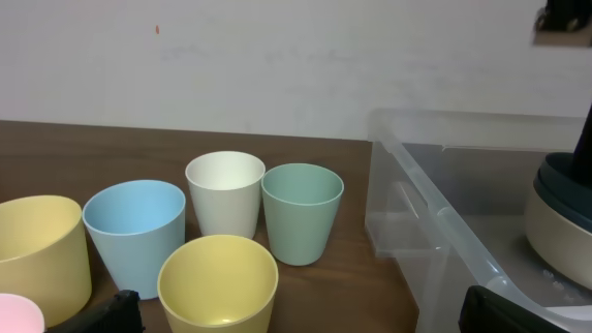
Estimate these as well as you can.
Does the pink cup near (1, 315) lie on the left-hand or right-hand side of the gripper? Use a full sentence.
Horizontally, the pink cup near (1, 315) is offset from the gripper to the left.
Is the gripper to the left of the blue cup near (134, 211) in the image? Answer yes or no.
No.
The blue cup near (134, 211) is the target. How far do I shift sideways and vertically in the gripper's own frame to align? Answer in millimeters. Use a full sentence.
To line the gripper up with the blue cup near (134, 211) in its own frame, it should move 144 mm to the left and 80 mm down.
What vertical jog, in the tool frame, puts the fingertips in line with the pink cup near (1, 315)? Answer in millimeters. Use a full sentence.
The up/down move of the end effector in its own frame that lines it up with the pink cup near (1, 315) is 78 mm down.
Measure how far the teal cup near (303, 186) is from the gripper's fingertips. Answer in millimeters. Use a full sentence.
From the fingertips, the distance to the teal cup near (303, 186) comes to 260 mm.
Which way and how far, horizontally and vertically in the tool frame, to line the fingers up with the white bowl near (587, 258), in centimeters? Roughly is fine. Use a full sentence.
The sideways and vertical offset from the gripper's axis to the white bowl near (587, 258) is 25 cm to the right and 11 cm down.
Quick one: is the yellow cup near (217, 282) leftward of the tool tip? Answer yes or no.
Yes.
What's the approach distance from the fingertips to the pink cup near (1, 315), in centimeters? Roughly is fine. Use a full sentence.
To be level with the pink cup near (1, 315), the gripper must still advance 7 cm.
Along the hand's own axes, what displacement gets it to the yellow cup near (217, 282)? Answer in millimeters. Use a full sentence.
Measured from the fingertips in gripper coordinates, the yellow cup near (217, 282) lies 59 mm to the left, 108 mm down and 129 mm forward.
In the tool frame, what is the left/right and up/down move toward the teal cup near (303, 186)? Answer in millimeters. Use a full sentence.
The alignment correction needed for the teal cup near (303, 186) in the gripper's frame is 9 mm to the right and 83 mm down.
